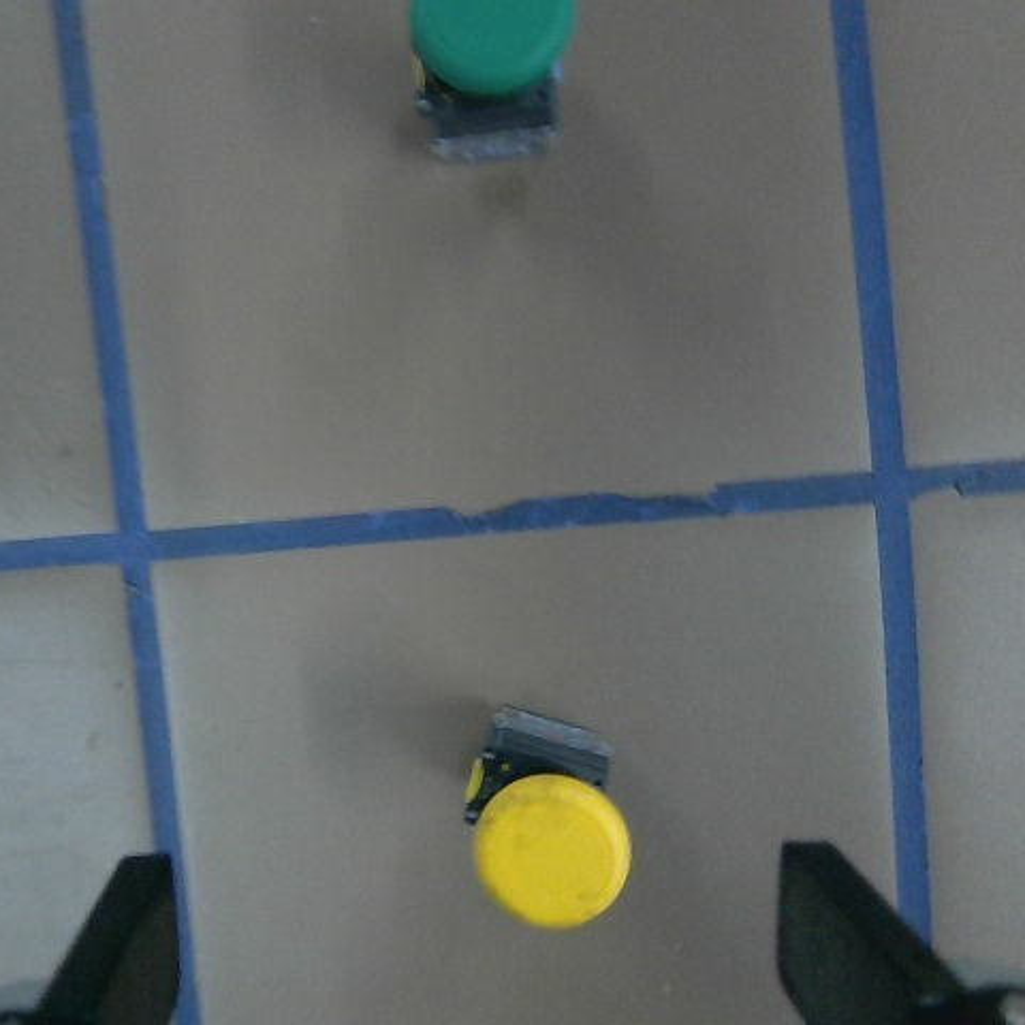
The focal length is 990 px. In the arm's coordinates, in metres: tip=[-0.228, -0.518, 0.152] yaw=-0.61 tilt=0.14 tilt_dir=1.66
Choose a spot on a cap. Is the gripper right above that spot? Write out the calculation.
Cap: pixel (552, 842)
Spot straight below the gripper: (483, 692)
Gap right in the image: about 0.018 m
Gap up in the image: about -0.025 m
Image right, in the arm's axes = (cos(yaw), sin(yaw)) = (cos(-0.61), sin(-0.61)) = (0.820, -0.573)
Image up, in the arm's axes = (-sin(yaw), cos(yaw)) = (0.573, 0.820)
Move = gap right * image right + gap up * image up = 0.018 * (0.820, -0.573) + (-0.025) * (0.573, 0.820) = (0.000, -0.031) m
Target = tip + move = (-0.228, -0.518) + (0.000, -0.031) = (-0.228, -0.549) m
Length of the move = sqrt(0.000^2 + (-0.031)^2) = 0.031 m
Lined up (within 0.02 m)? 0.031 >= 0.02, so no
